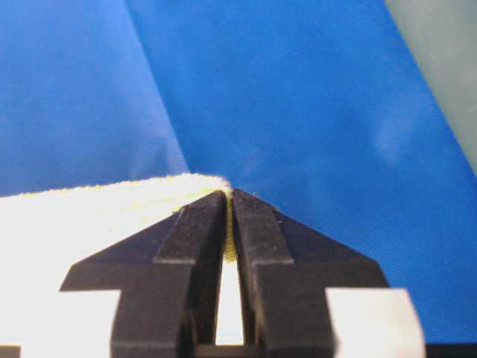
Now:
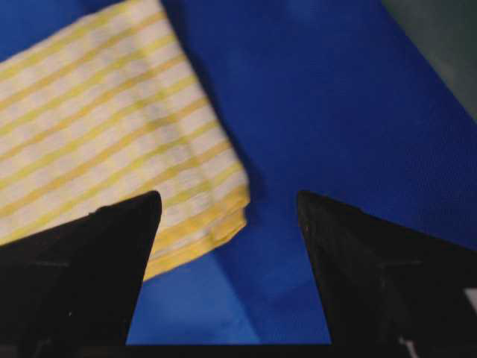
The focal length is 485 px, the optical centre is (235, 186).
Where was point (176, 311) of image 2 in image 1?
out of view
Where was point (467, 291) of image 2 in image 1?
on the gripper
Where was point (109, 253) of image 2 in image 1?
on the gripper
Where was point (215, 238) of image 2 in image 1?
out of view
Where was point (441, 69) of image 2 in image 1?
out of view
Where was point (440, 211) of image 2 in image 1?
out of view
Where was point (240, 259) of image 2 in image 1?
out of view
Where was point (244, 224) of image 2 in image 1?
out of view
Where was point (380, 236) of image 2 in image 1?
on the gripper
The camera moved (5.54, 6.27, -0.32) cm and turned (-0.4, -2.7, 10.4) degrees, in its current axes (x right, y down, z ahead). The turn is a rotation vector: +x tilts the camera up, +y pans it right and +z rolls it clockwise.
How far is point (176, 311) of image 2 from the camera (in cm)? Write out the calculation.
In image 1: out of view, so can't triangulate
Depth ~ 23.3 cm
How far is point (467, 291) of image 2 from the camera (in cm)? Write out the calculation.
In image 1: it moves with the camera, so can't triangulate
Depth ~ 8.0 cm
